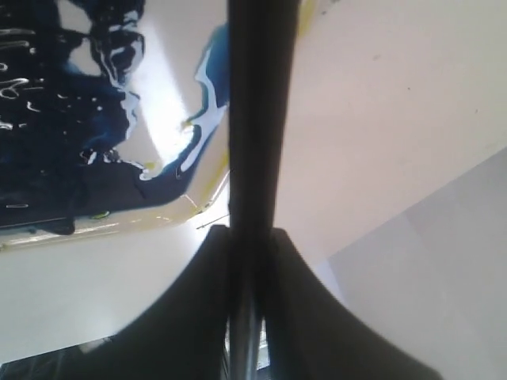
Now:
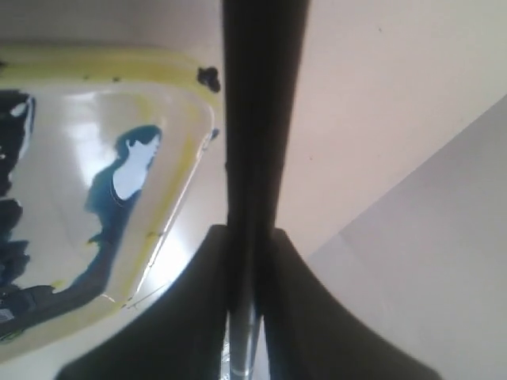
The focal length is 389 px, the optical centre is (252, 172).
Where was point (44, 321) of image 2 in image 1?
[128, 209]
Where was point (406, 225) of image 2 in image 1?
[485, 211]
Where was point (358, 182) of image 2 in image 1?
[447, 144]
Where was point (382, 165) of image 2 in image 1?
[477, 127]
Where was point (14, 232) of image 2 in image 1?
[129, 79]
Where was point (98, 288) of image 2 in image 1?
[180, 189]
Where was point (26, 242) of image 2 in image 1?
[137, 98]
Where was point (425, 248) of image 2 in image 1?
[503, 238]
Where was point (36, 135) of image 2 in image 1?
out of view
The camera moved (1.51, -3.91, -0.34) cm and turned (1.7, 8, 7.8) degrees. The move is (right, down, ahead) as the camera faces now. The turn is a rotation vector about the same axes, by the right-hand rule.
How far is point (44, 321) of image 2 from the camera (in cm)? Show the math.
Match in image 1: (128, 209)
Lens distortion: small
Corrected for the turn = (128, 209) rotated by (-1.7, -8, -7.8) degrees = (72, 244)
Shift in y = 244 - 321 = -77 px
Pixels from centre = 244 - 172 = 72 px
Depth = (focal length × move down - pixels from centre × move ahead) / shift = (389 × (-3.91) - 72 × (-0.34)) / (-77) = (-1520.99 - (-24.48)) / (-77) = -1496.51 / (-77) = 19.4 cm
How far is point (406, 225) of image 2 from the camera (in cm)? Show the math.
Match in image 1: (485, 211)
Lens distortion: small
Corrected for the turn = (485, 211) rotated by (-1.7, -8, -7.8) degrees = (421, 193)
Shift in y = 193 - 225 = -32 px
Pixels from centre = 193 - 172 = 21 px
Depth = (focal length × move down - pixels from centre × move ahead) / shift = (389 × (-3.91) - 21 × (-0.34)) / (-32) = (-1520.99 - (-7.14)) / (-32) = -1513.85 / (-32) = 47.3 cm
